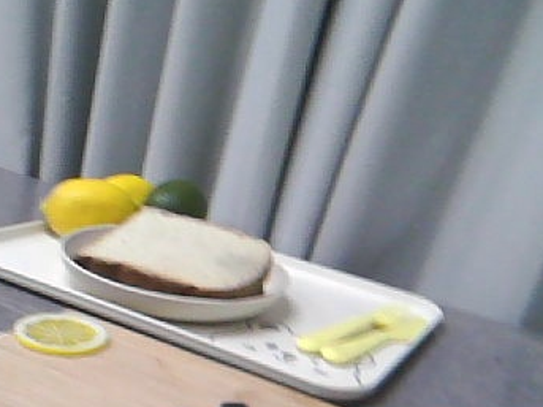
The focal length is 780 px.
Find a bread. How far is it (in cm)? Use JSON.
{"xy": [167, 252], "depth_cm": 61.2}
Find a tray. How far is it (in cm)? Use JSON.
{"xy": [19, 255], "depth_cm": 68.5}
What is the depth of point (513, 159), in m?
0.748
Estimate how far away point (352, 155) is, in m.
0.801
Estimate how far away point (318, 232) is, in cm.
84.4
